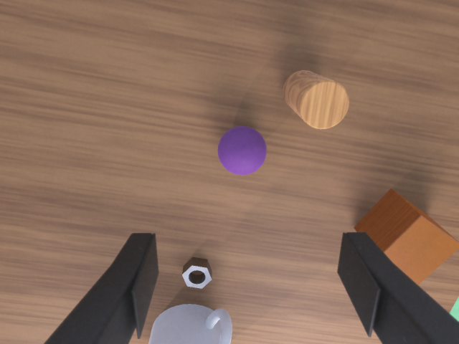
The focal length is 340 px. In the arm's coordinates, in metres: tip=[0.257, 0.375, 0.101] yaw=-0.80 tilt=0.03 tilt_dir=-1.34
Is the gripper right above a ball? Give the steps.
Ball: pixel (242, 150)
Spot straight below the gripper: (234, 157)
Gap right in the image ≈ 0.006 m
Gap up in the image ≈ 0.006 m
Image right, in the arm's axes = (cos(yaw), sin(yaw)) = (cos(-0.80), sin(-0.80)) = (0.697, -0.717)
Image up, in the arm's axes = (-sin(yaw), cos(yaw)) = (0.717, 0.697)
Move = gap right * image right + gap up * image up = 0.006 * (0.697, -0.717) + 0.006 * (0.717, 0.697) = (0.008, 0.000) m
Target = tip + move = (0.257, 0.375) + (0.008, 0.000) = (0.265, 0.375) m
Distance to move = sqrt(0.008^2 + 0.000^2) = 0.008 m
Lined up (within 0.02 m)? 0.008 < 0.02, so yes
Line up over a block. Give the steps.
Block: pixel (407, 236)
Spot straight below the gripper: (234, 157)
Gap right in the image ≈ 0.140 m
Gap up in the image ≈ -0.065 m
Image right, in the arm's axes = (cos(yaw), sin(yaw)) = (cos(-0.80), sin(-0.80)) = (0.697, -0.717)
Image up, in the arm's axes = (-sin(yaw), cos(yaw)) = (0.717, 0.697)
Move = gap right * image right + gap up * image up = 0.140 * (0.697, -0.717) + (-0.065) * (0.717, 0.697) = (0.051, -0.146) m
Target = tip + move = (0.257, 0.375) + (0.051, -0.146) = (0.308, 0.229) m
Distance to move = sqrt(0.051^2 + (-0.146)^2) = 0.155 m
Lined up before the move (within 0.02 m)? 0.155 >= 0.02, so no
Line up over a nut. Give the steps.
Nut: pixel (196, 278)
Spot straight below the gripper: (234, 157)
Gap right in the image ≈ -0.036 m
Gap up in the image ≈ -0.141 m
Image right, in the arm's axes = (cos(yaw), sin(yaw)) = (cos(-0.80), sin(-0.80)) = (0.697, -0.717)
Image up, in the arm's axes = (-sin(yaw), cos(yaw)) = (0.717, 0.697)
Move = gap right * image right + gap up * image up = -0.036 * (0.697, -0.717) + (-0.141) * (0.717, 0.697) = (-0.126, -0.072) m
Target = tip + move = (0.257, 0.375) + (-0.126, -0.072) = (0.131, 0.303) m
Distance to move = sqrt((-0.126)^2 + (-0.072)^2) = 0.145 m
Lined up before the move (within 0.02 m)? 0.145 >= 0.02, so no
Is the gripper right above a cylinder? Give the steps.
Cylinder: pixel (316, 99)
Spot straight below the gripper: (234, 157)
Gap right in the image ≈ 0.052 m
Gap up in the image ≈ 0.049 m
Image right, in the arm's axes = (cos(yaw), sin(yaw)) = (cos(-0.80), sin(-0.80)) = (0.697, -0.717)
Image up, in the arm's axes = (-sin(yaw), cos(yaw)) = (0.717, 0.697)
Move = gap right * image right + gap up * image up = 0.052 * (0.697, -0.717) + 0.049 * (0.717, 0.697) = (0.071, -0.003) m
Target = tip + move = (0.257, 0.375) + (0.071, -0.003) = (0.328, 0.372) m
Distance to move = sqrt(0.071^2 + (-0.003)^2) = 0.071 m
Lined up (within 0.02 m)? 0.071 >= 0.02, so no
